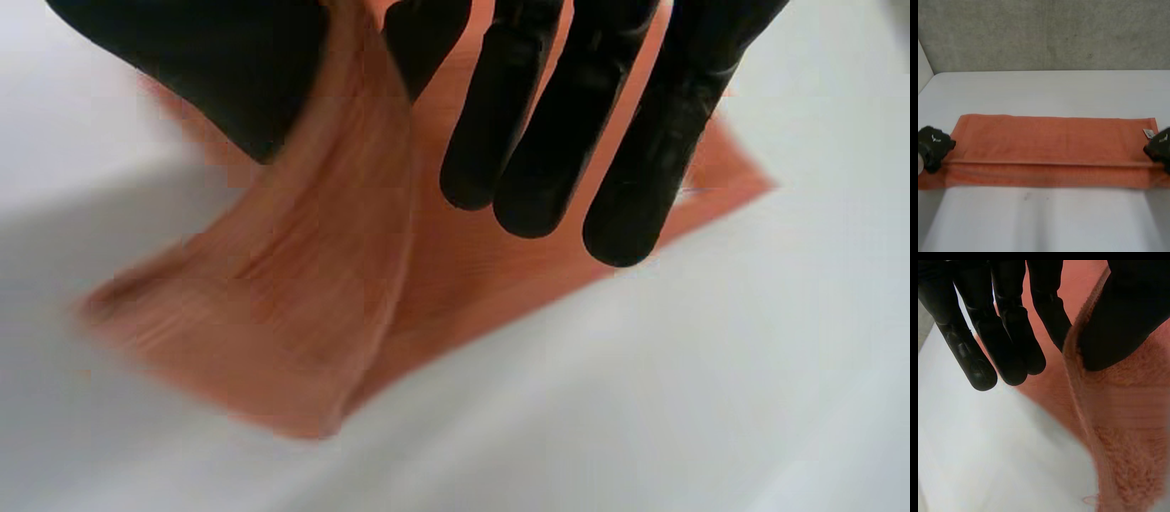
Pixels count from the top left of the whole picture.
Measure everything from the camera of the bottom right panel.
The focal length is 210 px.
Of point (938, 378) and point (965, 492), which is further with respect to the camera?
point (938, 378)

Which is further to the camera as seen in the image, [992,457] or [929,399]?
[929,399]

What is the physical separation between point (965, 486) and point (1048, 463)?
0.133 metres

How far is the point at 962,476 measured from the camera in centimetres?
26.9

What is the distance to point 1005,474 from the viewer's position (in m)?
0.224

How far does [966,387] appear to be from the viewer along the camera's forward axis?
338 millimetres

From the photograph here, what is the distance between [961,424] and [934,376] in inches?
8.13

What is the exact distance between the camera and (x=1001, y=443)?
243mm

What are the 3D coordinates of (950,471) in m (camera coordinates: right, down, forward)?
(-0.135, 0.124, 0.291)

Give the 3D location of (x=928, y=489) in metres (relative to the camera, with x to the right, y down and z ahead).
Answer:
(-0.181, 0.163, 0.314)

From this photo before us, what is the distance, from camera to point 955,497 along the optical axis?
266mm

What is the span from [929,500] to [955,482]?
76mm

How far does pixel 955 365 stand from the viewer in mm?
399

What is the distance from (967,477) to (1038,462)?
120 mm

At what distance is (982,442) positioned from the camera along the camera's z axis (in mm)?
264

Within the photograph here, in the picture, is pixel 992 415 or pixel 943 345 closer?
pixel 992 415

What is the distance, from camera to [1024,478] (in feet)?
0.678
